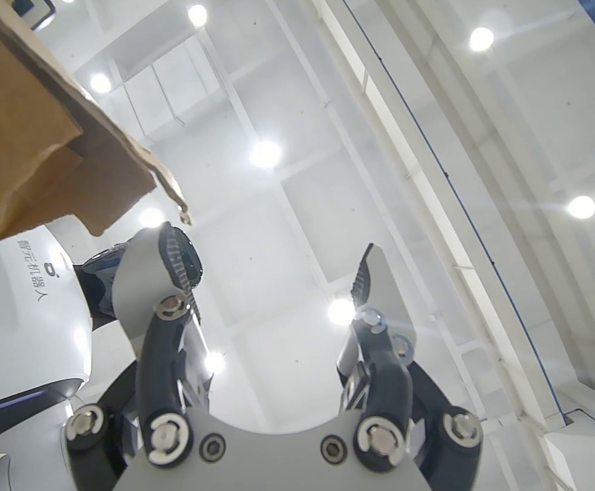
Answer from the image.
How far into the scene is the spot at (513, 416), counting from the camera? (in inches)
182.2 inches
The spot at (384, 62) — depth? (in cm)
451.9 centimeters
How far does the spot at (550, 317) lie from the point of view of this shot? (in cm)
425.0 centimeters
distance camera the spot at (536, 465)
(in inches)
168.5 inches
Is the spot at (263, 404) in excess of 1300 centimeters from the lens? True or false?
false
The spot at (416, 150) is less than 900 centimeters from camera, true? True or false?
true
